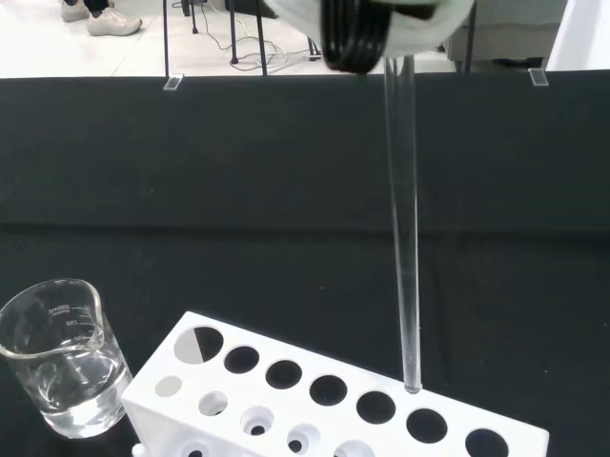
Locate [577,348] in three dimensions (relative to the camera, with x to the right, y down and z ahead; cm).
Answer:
(20.9, 9.3, 45.6)

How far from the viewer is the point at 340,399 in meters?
0.34

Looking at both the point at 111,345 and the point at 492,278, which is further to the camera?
the point at 492,278

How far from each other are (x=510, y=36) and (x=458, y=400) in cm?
197.5

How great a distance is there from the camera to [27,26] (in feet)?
9.51

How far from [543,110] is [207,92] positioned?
1.428 feet

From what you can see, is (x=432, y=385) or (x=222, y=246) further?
(x=222, y=246)

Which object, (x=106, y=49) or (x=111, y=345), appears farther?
(x=106, y=49)

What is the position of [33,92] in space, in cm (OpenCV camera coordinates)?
(-38.1, -19.1, 81.8)

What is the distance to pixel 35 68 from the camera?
252.8cm

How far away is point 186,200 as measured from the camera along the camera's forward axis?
2.036 ft

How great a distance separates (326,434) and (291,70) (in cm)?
220.8

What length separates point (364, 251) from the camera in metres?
0.55

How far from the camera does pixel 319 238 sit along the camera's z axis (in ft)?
1.85

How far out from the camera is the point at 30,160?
693 mm

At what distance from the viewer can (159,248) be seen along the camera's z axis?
0.57m

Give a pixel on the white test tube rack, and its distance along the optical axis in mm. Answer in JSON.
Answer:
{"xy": [285, 404], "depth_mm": 330}

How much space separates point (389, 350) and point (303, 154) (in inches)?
11.42
